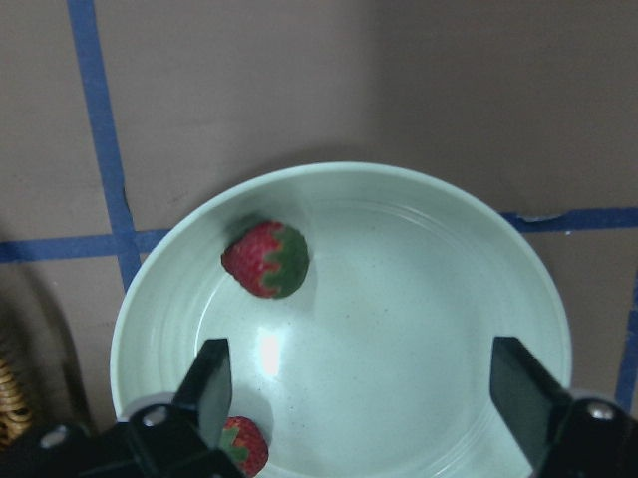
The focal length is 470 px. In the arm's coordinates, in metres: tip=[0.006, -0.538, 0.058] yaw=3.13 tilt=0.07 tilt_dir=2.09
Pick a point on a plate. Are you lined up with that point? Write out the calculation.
Plate: pixel (362, 368)
Where the gripper would land: (351, 294)
Offset right in the picture ≈ 0.005 m
Offset up in the picture ≈ -0.039 m
Picture right, in the arm's axes = (cos(yaw), sin(yaw)) = (cos(3.13), sin(3.13)) = (-1.000, 0.012)
Picture up, in the arm's axes = (-sin(yaw), cos(yaw)) = (-0.012, -1.000)
Move = offset right × picture right + offset up × picture up = 0.005 × (-1.000, 0.012) + (-0.039) × (-0.012, -1.000) = (-0.005, 0.039) m
Target = tip + move = (0.006, -0.538) + (-0.005, 0.039) = (0.001, -0.499) m
Length of the move = √((-0.005)² + 0.039²) = 0.039 m
Lined up (within 0.02 m)? 0.039 ≥ 0.02, so no
